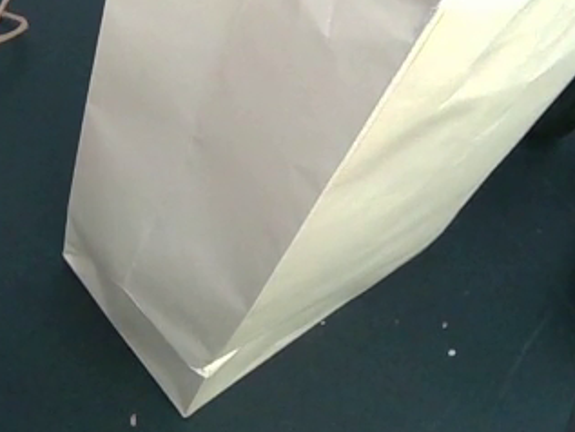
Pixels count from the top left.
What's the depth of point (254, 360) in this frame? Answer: The range from the camera to point (254, 360) is 363 millimeters.
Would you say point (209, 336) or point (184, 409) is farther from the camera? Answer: Between point (209, 336) and point (184, 409), the more distant from the lens is point (184, 409).
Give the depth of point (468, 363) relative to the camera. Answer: From the viewpoint of this photo, point (468, 363) is 424 millimeters away.
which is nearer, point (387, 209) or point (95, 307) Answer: From the camera's viewpoint, the closer of point (387, 209) and point (95, 307) is point (387, 209).
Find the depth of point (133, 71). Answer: Seen from the camera, point (133, 71) lies at a depth of 256 millimeters.
